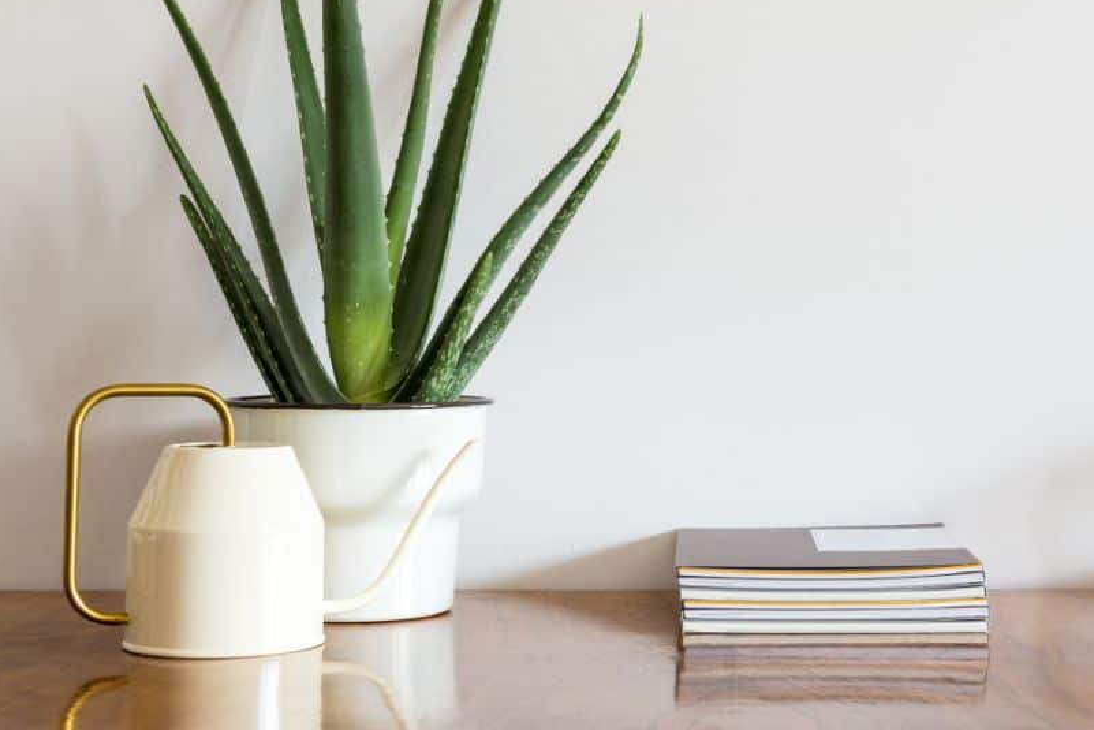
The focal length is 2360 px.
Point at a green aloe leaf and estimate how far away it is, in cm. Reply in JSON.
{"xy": [347, 138], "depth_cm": 161.0}
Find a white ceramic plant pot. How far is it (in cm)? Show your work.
Location: (380, 491)
Endpoints: (325, 406), (450, 606)
Span in the image = √((450 - 325)² + (606 - 406)²) = 236 px
Real span ≈ 15.8 cm
Distance = focal length × real span / span in the image = 2360 × 15.8 / 236 = 158.0 cm
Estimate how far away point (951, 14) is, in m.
1.787
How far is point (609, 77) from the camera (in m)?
1.773
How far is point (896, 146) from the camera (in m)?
1.781
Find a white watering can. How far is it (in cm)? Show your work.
Location: (221, 546)
Endpoints: (64, 499), (383, 588)
Span in the image = √((383 - 64)² + (588 - 499)²) = 331 px
Real span ≈ 20.5 cm
Distance = focal length × real span / span in the image = 2360 × 20.5 / 331 = 146.2 cm
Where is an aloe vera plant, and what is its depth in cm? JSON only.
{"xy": [354, 193], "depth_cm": 159.9}
